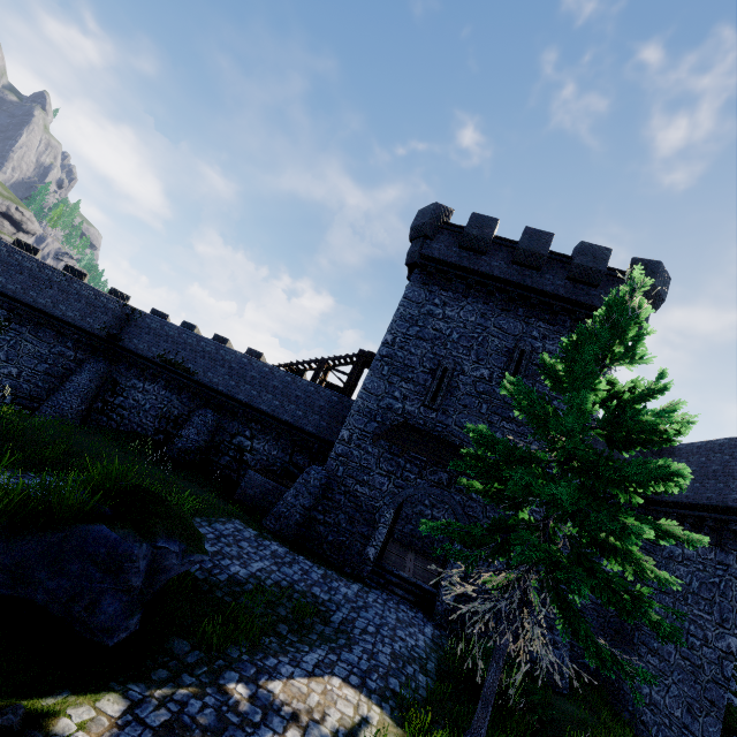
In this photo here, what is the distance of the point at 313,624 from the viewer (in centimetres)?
961

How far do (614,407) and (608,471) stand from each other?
1.42 meters

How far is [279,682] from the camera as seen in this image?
6.57 m

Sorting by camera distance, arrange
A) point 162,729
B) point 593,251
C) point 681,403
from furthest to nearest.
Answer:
point 593,251
point 681,403
point 162,729

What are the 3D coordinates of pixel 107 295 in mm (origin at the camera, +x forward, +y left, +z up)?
(23062, 16324, 4576)

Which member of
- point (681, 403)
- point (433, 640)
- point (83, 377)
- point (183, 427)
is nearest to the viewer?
point (681, 403)

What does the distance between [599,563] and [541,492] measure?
76.6 inches

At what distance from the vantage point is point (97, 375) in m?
22.6

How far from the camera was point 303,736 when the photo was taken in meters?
5.63

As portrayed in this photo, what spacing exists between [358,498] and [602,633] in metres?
11.8

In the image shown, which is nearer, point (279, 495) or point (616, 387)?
point (616, 387)

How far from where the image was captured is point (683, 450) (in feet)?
50.6

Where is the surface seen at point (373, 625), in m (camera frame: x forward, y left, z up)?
(10.54, -0.15, -7.36)

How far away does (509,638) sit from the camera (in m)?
7.16

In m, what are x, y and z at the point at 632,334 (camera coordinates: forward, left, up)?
(8.14, -5.84, 0.75)

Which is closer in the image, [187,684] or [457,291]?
[187,684]

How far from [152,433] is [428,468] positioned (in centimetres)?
1646

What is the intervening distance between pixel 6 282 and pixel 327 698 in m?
26.2

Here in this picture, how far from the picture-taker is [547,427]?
8.63 meters

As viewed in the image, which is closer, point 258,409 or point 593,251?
point 593,251

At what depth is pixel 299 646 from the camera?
822 cm

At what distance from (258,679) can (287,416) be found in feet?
47.5

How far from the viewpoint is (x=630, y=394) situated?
831 cm
